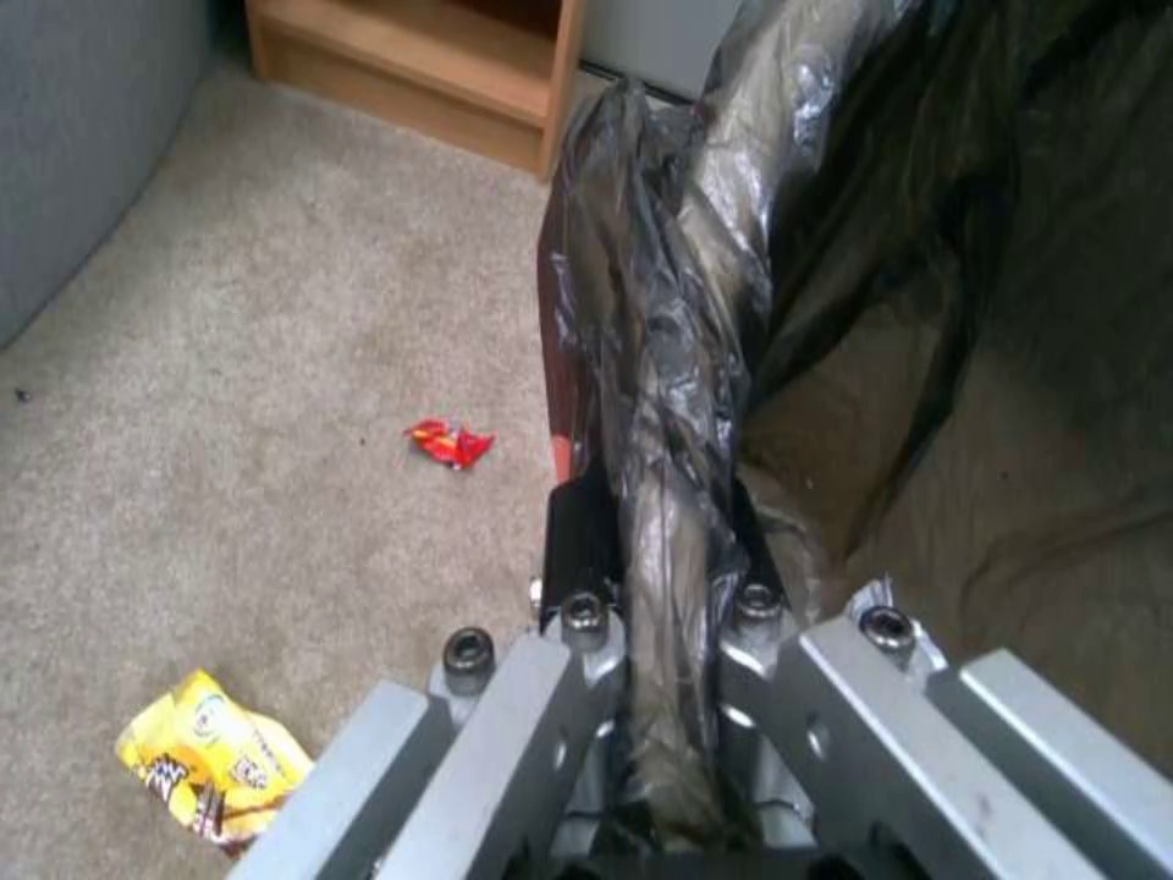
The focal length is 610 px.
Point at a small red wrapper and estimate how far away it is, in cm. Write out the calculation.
Position in the image: (458, 447)
Edge pixels: (404, 432), (483, 454)
Size in the image = √((483 - 404)² + (454 - 432)²) = 82 px
Real size ≈ 7.2 cm
Depth = focal length · real size / size in the image = 610 · 7.2 / 82 = 53.6 cm
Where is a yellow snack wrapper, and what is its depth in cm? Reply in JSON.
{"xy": [221, 762], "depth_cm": 37.0}
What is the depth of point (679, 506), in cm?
10.9
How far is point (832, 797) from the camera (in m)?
0.084
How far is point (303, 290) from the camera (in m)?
0.607
